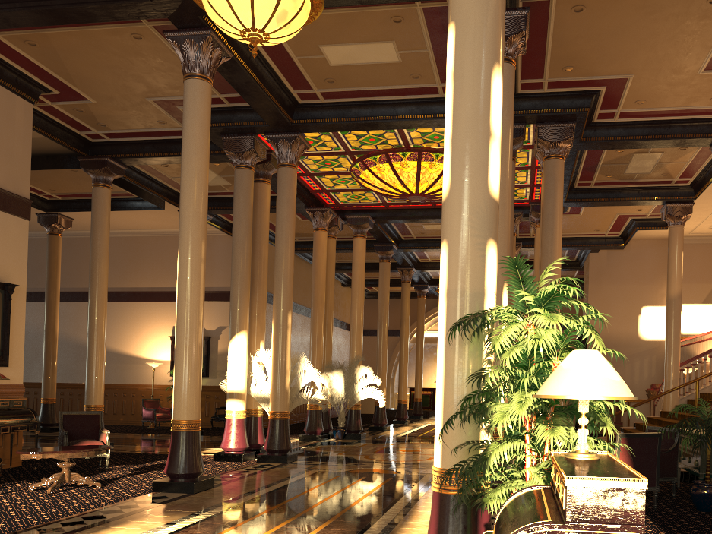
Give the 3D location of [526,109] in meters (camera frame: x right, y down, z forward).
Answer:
(2.77, -2.56, 11.20)

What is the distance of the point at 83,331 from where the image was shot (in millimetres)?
22560

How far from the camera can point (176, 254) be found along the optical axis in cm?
2224

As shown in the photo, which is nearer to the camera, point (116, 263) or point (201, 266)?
point (201, 266)

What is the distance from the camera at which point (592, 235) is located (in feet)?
66.7

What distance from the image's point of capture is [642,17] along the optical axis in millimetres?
8842

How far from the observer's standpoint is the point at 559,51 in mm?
9808

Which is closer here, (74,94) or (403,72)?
(403,72)

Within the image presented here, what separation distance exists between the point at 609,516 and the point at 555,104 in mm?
10117

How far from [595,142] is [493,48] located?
8.80 meters

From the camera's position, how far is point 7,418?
33.0 ft

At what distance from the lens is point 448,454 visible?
374 centimetres

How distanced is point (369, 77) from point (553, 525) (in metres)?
9.78

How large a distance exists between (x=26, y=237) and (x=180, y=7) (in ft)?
16.3

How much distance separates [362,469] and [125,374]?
530 inches

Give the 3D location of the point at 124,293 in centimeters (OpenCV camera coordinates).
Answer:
(-744, 94, 2242)

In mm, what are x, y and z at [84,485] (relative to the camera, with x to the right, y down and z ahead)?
(-3603, 2933, 8890)

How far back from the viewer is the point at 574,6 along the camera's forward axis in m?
8.73

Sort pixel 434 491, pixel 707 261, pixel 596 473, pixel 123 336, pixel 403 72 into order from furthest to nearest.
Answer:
1. pixel 123 336
2. pixel 707 261
3. pixel 403 72
4. pixel 434 491
5. pixel 596 473

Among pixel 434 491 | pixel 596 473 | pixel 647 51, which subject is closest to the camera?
pixel 596 473

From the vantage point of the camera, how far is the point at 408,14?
362 inches

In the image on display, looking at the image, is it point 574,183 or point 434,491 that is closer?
point 434,491

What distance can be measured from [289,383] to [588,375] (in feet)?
32.7
